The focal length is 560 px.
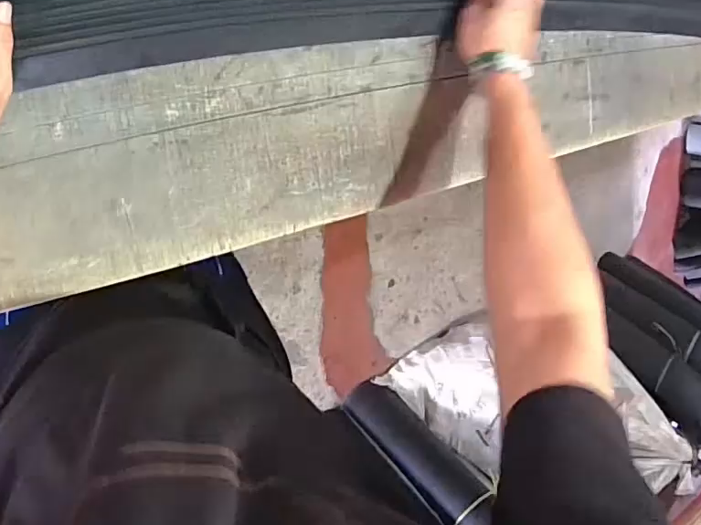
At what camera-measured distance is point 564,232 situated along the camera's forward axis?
0.409 metres

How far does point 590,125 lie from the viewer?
699 millimetres

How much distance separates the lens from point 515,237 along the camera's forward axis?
423 millimetres

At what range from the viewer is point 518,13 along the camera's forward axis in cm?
50.9

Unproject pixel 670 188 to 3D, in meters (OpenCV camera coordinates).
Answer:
(1.632, -0.309, 2.479)

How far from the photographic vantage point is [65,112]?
0.384 m

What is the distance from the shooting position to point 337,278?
5.357 ft

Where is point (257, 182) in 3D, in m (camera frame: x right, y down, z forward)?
(-0.082, -0.071, 0.488)

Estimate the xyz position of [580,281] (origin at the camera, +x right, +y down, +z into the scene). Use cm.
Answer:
(17.0, 1.7, 38.9)

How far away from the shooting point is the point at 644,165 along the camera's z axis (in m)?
2.243

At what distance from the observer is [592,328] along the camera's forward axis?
1.212ft

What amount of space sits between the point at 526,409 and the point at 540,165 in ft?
0.663

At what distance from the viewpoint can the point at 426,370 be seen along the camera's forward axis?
1.778m

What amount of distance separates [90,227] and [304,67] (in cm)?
23.1

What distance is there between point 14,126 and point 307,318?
4.161 ft
